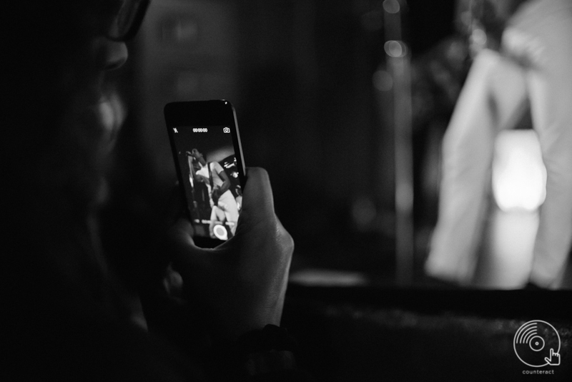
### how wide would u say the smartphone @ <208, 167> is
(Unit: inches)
roughly 2.1 in

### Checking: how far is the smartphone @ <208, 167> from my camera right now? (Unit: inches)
roughly 23.2 in

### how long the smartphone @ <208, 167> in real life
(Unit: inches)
roughly 4.4 in

